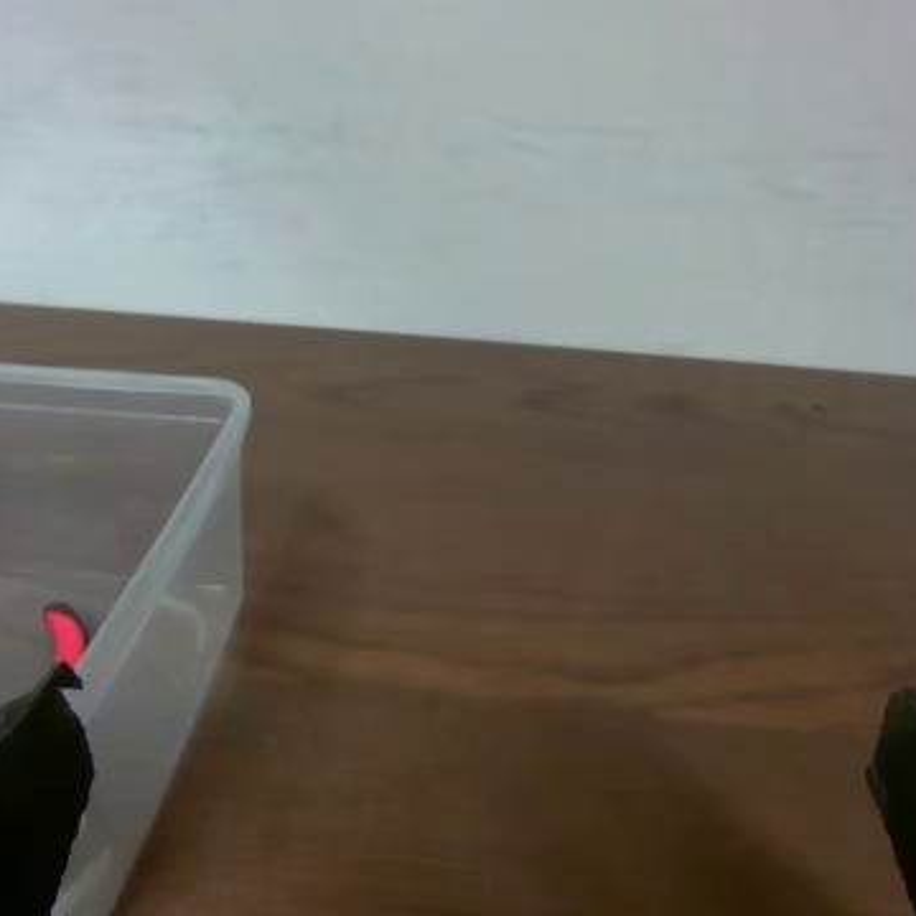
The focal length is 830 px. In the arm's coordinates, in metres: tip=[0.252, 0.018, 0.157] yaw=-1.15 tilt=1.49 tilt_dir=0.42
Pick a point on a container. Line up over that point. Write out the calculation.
Container: at (41, 479)
Going straight down, the gripper lands: below the picture
Error right in the picture ≈ -0.177 m
Error up in the picture ≈ 0.222 m
Picture right, in the arm's axes = (cos(yaw), sin(yaw)) = (cos(-1.15), sin(-1.15)) = (0.408, -0.913)
Picture up, in the arm's axes = (-sin(yaw), cos(yaw)) = (0.913, 0.408)
Move = error right * picture right + error up * picture up = -0.177 * (0.408, -0.913) + 0.222 * (0.913, 0.408) = (0.130, 0.252) m
New position = tip + move = (0.252, 0.018) + (0.130, 0.252) = (0.382, 0.270) m
Length of the move = sqrt(0.130^2 + 0.252^2) = 0.284 m
Lined up to begin with (within 0.02 m)? 0.284 >= 0.02, so no
